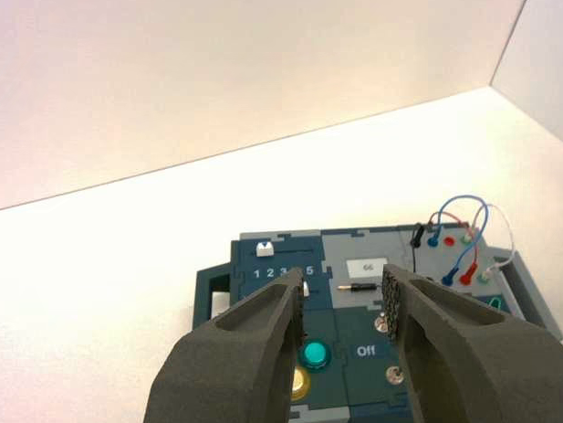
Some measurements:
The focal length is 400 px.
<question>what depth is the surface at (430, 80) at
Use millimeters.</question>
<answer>771 millimeters</answer>
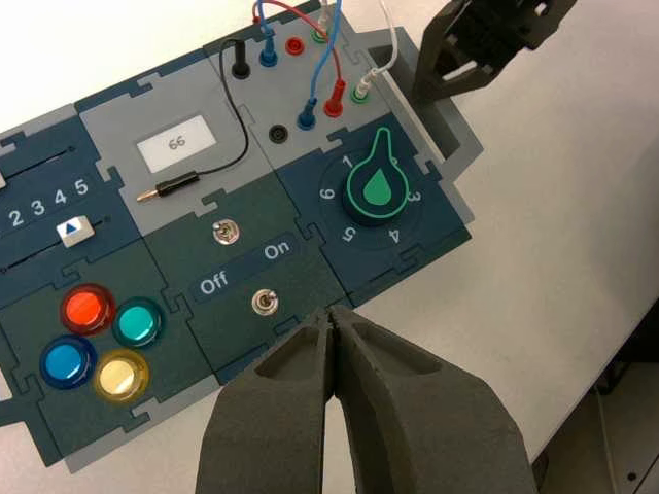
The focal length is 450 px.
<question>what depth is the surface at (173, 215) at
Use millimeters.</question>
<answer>285 millimeters</answer>
